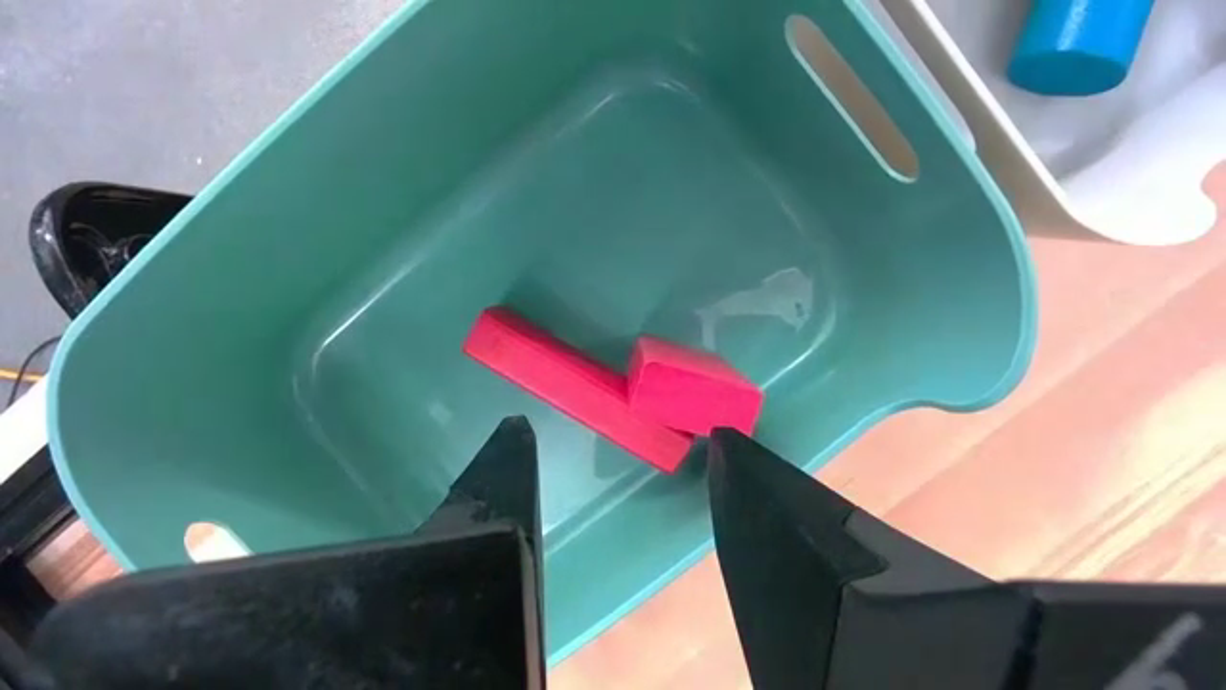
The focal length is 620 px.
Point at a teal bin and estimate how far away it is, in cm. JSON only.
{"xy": [920, 250], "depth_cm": 15.9}
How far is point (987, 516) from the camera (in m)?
0.212
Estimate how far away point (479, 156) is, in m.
0.197
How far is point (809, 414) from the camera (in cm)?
18.7
